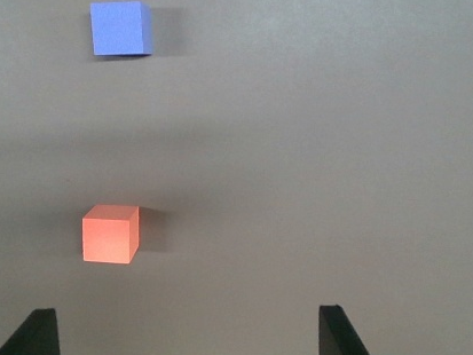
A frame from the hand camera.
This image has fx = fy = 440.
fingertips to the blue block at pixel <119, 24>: 43 cm.
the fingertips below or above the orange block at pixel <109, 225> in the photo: Below.
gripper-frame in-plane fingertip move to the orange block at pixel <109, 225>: Left 13 cm, down 8 cm.
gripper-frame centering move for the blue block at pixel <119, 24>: Left 10 cm, up 17 cm.
